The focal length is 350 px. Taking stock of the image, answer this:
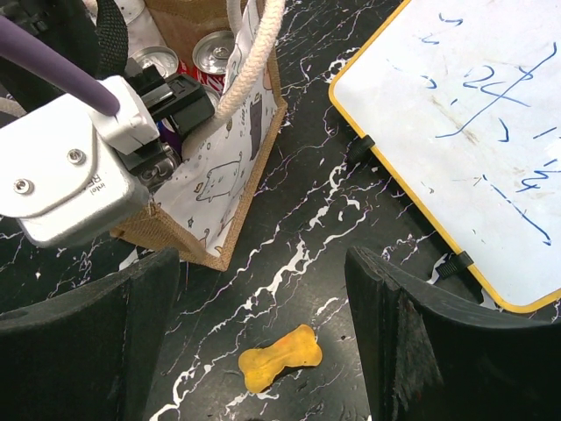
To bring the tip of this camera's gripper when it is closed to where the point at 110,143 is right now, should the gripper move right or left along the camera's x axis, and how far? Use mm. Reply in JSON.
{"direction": "left", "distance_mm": 52}

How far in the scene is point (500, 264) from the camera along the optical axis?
0.297 meters

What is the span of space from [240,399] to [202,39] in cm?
33.5

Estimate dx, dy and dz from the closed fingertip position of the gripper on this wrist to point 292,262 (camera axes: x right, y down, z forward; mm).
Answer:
(20, 33, 205)

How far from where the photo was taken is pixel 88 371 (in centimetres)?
7.9

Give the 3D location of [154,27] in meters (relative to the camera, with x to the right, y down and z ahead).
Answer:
(-0.126, -0.185, 0.339)

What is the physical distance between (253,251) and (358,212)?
4.64 inches

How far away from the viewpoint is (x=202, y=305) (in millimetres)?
347

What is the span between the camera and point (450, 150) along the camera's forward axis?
321mm

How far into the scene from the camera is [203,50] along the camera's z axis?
1.047 ft

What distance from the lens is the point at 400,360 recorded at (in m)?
0.089

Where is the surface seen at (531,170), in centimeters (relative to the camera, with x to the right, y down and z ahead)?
(21.0, -3.6, 28.6)

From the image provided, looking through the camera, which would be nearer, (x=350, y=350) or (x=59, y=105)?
(x=59, y=105)

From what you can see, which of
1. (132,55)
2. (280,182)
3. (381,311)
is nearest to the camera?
(381,311)

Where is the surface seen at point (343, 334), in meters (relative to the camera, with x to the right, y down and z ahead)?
(0.058, 0.114, 0.324)

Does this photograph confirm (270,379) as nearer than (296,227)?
Yes

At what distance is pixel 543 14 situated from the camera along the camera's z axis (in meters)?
0.282

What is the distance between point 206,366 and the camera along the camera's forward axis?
326mm

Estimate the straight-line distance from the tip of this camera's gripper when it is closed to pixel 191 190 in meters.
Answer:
0.126

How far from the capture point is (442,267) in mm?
312

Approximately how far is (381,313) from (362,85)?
32.1 centimetres

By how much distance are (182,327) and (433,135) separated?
0.308 meters

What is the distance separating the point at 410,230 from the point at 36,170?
32.4 centimetres

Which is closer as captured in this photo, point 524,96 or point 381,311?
point 381,311

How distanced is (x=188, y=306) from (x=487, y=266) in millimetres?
285

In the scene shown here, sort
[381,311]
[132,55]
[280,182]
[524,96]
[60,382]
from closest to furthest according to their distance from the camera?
1. [60,382]
2. [381,311]
3. [524,96]
4. [132,55]
5. [280,182]

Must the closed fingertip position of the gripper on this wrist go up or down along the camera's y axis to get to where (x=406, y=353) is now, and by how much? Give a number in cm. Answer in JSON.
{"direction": "down", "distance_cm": 1.8}
